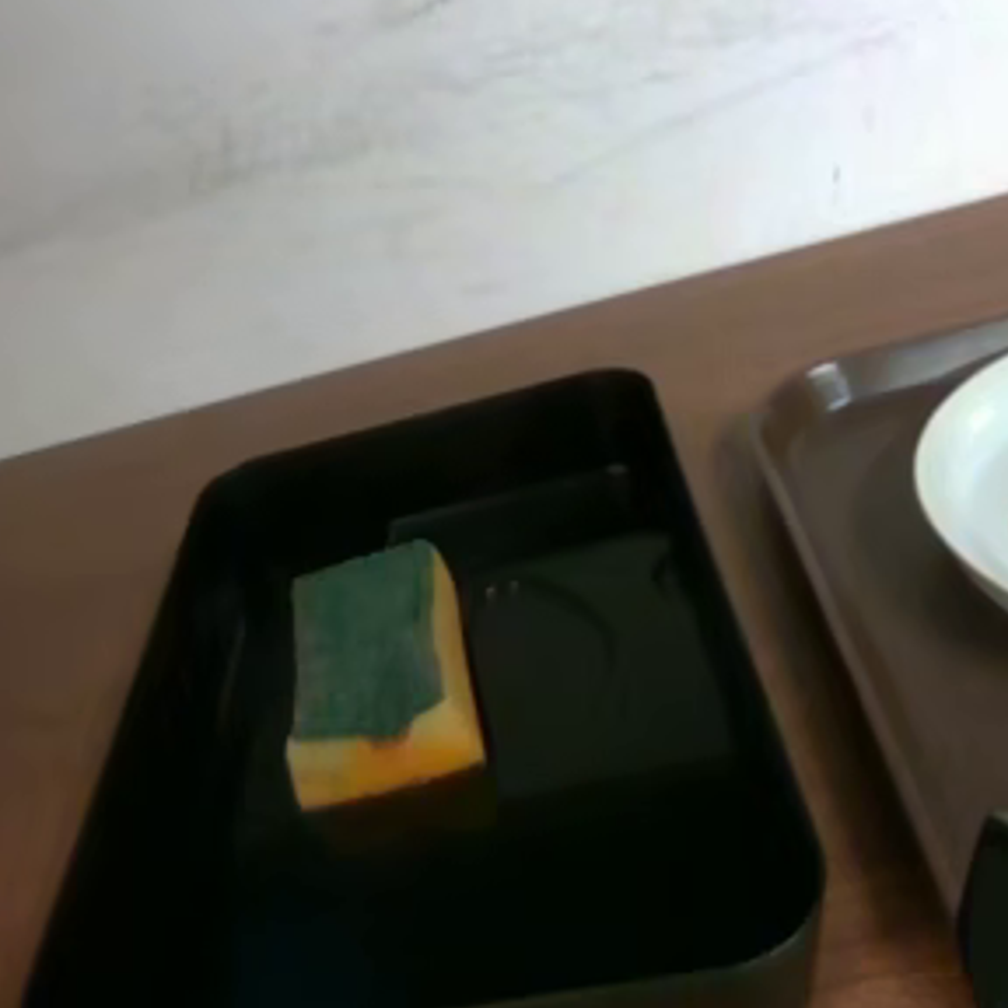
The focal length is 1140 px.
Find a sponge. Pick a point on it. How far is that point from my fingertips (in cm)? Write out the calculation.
Where the fingertips would meet: pixel (404, 888), depth ~ 9.5 cm
Sponge: pixel (386, 740), depth ~ 33.3 cm
Forward = object depth - fingertip depth = 33.3 - 9.5 = 23.8 cm
Right of the fingertips ~ -0.8 cm
Down from the fingertips ~ 4.1 cm
Straight-line distance = sqrt(forward**2 + right**2 + down**2) = sqrt(23.8**2 + (-0.8)**2 + 4.1**2) = 24.2 cm
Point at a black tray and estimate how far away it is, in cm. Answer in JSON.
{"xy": [278, 971], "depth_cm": 30.5}
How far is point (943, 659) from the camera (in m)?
0.326
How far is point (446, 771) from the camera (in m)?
0.340
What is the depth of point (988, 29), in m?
0.536
